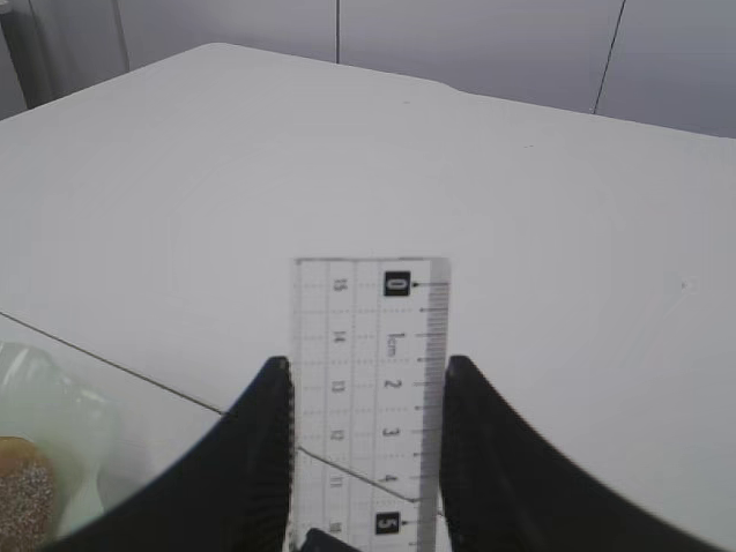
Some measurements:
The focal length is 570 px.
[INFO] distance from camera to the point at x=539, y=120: 669 mm
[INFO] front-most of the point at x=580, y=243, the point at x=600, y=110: the point at x=580, y=243
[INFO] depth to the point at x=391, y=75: 804 mm
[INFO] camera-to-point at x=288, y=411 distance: 103 mm
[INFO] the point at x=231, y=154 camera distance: 594 mm
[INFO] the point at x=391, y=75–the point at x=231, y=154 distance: 317 mm
